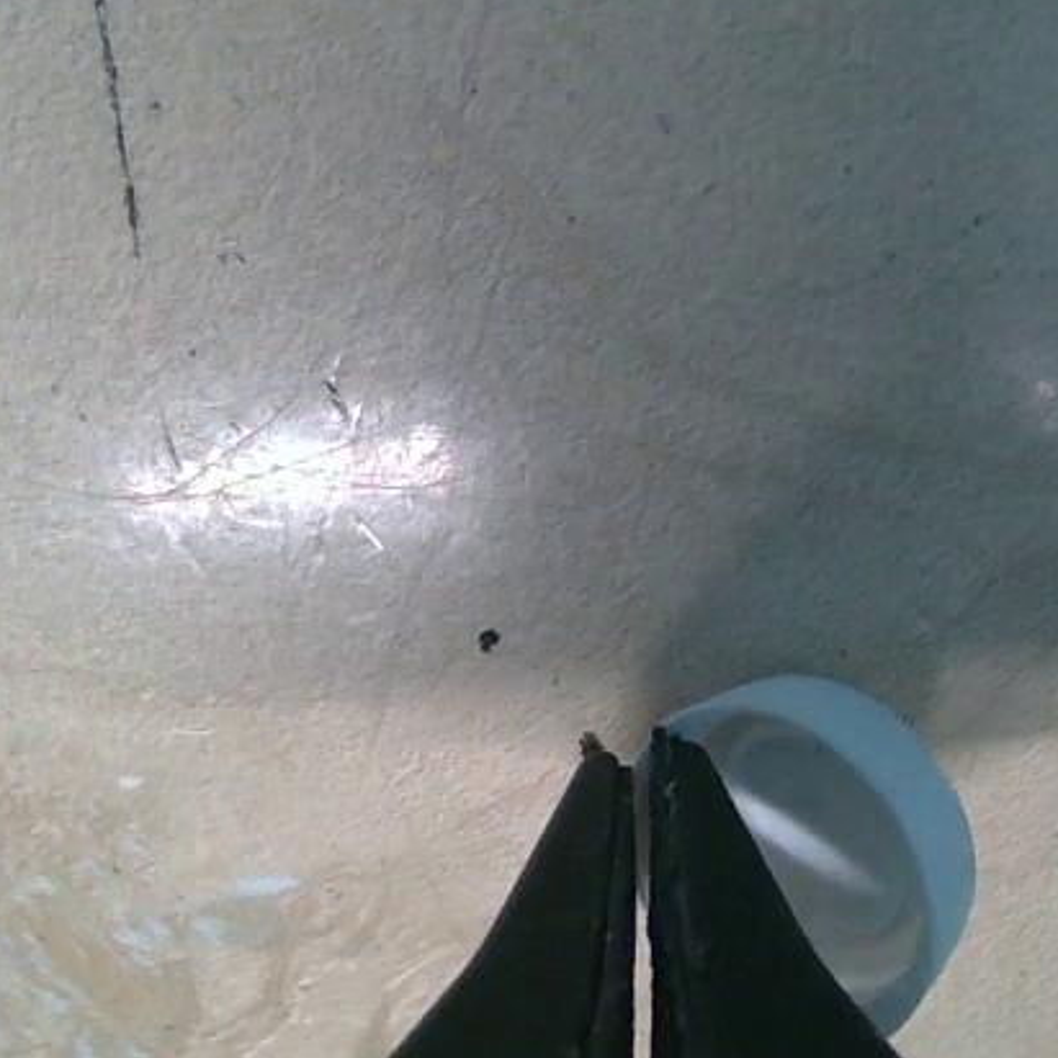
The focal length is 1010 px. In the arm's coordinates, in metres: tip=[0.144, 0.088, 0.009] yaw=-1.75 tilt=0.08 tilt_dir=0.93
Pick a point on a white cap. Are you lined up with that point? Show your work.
White cap: pixel (835, 863)
Going straight down, the gripper lands at: (650, 740)
Gap right in the picture ≈ 0.019 m
Gap up in the picture ≈ -0.010 m
Picture right, in the arm's axes = (cos(yaw), sin(yaw)) = (cos(-1.75), sin(-1.75)) = (-0.178, -0.984)
Picture up, in the arm's axes = (-sin(yaw), cos(yaw)) = (0.984, -0.178)
Move = gap right · picture right + gap up · picture up = 0.019 · (-0.178, -0.984) + (-0.010) · (0.984, -0.178) = (-0.013, -0.017) m
Goal = tip + move = (0.144, 0.088) + (-0.013, -0.017) = (0.131, 0.071) m
Length of the move = √((-0.013)² + (-0.017)²) = 0.021 m
Lined up (within 0.02 m)? 0.021 ≥ 0.02, so no
